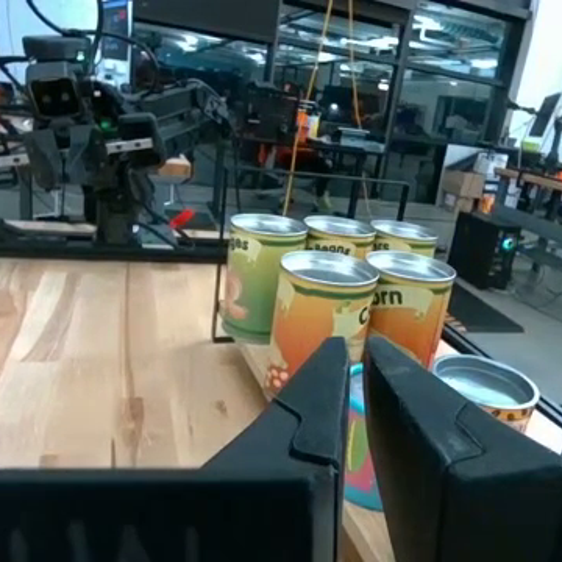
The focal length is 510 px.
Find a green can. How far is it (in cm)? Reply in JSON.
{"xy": [266, 234], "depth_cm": 41.4}
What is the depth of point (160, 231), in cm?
77.0
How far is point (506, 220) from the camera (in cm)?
383.2
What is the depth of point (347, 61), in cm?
462.5
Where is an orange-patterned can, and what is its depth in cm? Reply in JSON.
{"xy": [411, 297], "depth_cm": 35.6}
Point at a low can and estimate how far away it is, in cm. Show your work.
Position in the image: (495, 387)
Edge pixels: (444, 356), (533, 410)
Size in pixels = sqrt((533 - 444)^2 + (410 - 356)^2) = 104 px
Actual size ≈ 5.9 cm
Depth = focal length * actual size / size in pixels = 510 * 5.9 / 104 = 28.9 cm
